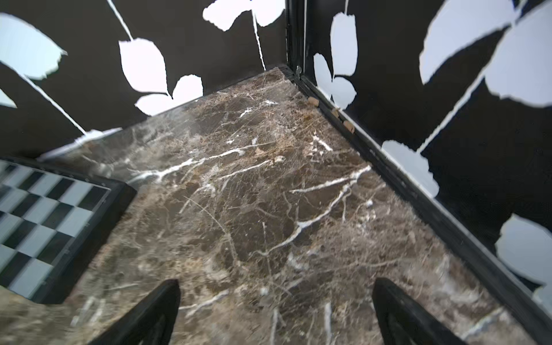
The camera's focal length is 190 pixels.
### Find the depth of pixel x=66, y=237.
~24.0 cm.

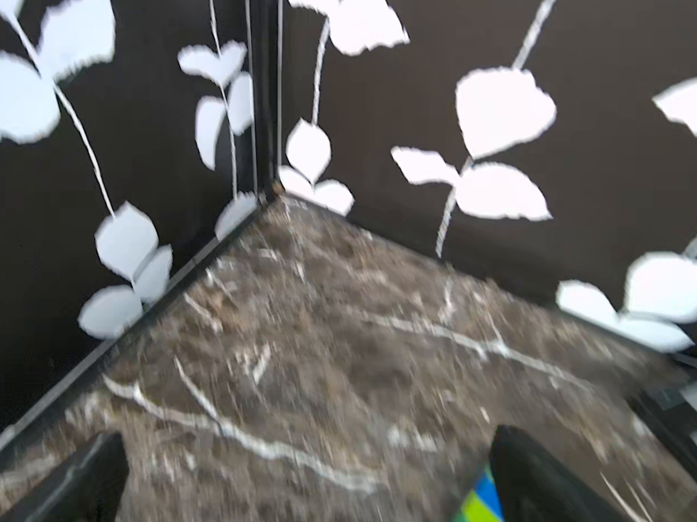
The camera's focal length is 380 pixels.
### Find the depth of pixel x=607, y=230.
~47.5 cm.

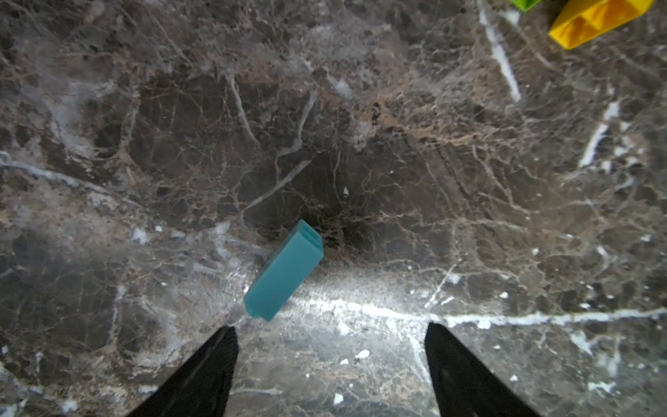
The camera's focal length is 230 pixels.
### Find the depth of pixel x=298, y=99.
~12.5 cm.

